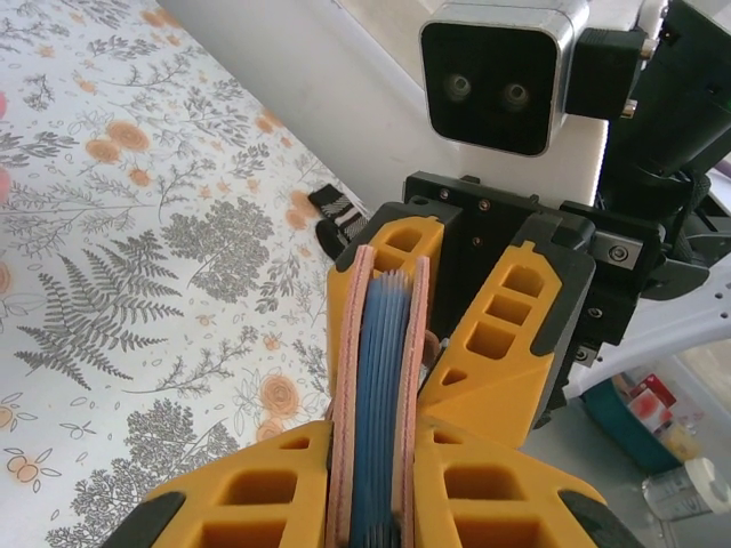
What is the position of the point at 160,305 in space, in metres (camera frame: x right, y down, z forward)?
(-0.166, 0.026, 0.371)

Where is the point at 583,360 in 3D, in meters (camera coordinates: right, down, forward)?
(0.087, 0.034, 0.175)

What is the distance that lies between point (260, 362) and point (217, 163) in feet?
0.826

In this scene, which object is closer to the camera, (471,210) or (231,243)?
(471,210)

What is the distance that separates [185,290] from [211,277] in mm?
33

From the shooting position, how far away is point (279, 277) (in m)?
0.485

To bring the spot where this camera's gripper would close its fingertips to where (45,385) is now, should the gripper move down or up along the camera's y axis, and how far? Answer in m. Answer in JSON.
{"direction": "down", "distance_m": 0.036}

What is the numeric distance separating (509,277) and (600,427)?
0.816 metres

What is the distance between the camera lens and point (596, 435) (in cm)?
78.2

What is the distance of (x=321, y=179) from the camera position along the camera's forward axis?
66.0 cm

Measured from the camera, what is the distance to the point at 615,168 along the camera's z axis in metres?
0.198

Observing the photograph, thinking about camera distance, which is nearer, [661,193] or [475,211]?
[475,211]

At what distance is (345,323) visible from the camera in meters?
0.084

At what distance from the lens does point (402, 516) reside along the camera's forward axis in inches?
2.74

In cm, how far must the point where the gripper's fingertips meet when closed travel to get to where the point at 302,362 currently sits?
35.4

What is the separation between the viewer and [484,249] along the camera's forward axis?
0.169 metres

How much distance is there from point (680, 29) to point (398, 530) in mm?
203

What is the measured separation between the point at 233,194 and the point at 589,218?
1.398 feet

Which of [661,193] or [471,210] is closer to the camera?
[471,210]

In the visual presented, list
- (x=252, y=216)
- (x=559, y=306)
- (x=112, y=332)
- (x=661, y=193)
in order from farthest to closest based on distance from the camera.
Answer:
(x=252, y=216), (x=112, y=332), (x=661, y=193), (x=559, y=306)

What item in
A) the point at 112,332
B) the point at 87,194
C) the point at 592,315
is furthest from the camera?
the point at 87,194

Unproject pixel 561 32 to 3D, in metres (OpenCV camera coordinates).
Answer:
(0.052, -0.062, 0.115)

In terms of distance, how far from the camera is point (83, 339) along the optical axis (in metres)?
0.316

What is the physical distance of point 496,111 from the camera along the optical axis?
140mm

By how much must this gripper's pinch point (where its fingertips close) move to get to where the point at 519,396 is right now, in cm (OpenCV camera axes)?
(3.8, -0.4, 1.9)

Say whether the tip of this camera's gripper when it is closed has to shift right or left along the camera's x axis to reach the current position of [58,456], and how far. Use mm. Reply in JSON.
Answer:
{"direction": "left", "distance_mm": 184}

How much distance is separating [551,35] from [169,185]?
1.374 feet
